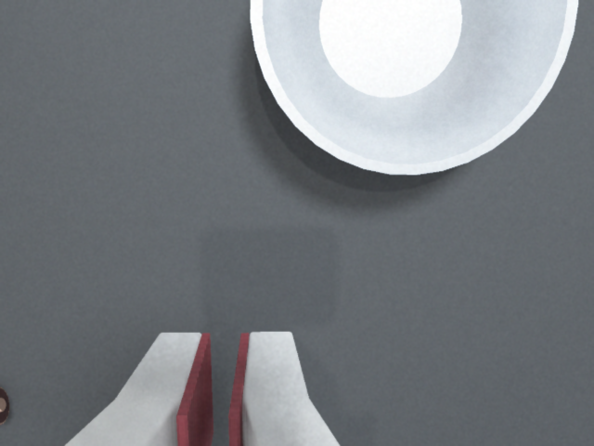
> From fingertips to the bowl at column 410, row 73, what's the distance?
Approx. 12.1 cm.
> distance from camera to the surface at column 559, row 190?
Approx. 19.5 cm.
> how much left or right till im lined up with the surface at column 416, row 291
6.2 cm right.
